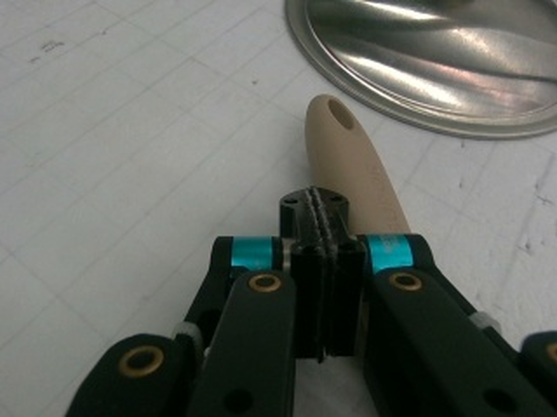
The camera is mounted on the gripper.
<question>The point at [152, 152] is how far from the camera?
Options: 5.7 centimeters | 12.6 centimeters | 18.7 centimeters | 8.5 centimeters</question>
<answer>12.6 centimeters</answer>
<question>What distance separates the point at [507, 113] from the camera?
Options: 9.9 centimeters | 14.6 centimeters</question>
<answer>14.6 centimeters</answer>
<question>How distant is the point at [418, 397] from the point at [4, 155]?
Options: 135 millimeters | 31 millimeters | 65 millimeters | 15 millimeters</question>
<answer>135 millimeters</answer>
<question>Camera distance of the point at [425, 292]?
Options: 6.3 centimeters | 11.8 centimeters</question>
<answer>6.3 centimeters</answer>
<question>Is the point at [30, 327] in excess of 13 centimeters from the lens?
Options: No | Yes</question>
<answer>No</answer>
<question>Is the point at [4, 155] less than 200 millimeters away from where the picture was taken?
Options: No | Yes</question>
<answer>Yes</answer>
